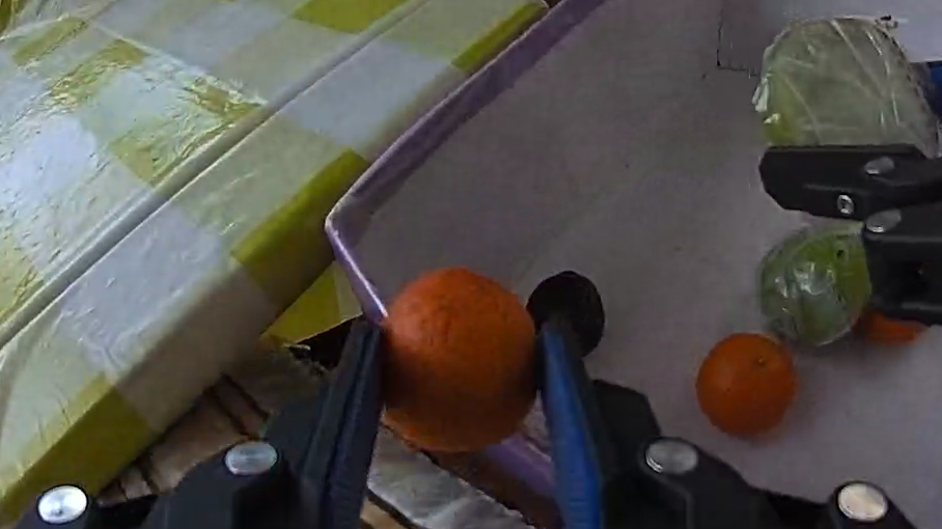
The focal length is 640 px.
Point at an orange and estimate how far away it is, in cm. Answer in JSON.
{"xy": [459, 357], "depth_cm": 11.1}
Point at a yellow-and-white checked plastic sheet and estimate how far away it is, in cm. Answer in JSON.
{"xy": [50, 132], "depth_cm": 27.8}
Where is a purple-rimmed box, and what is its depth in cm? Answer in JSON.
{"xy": [603, 150], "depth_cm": 32.8}
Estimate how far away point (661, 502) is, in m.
0.072
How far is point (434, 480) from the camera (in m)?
0.159
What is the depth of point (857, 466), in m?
0.208
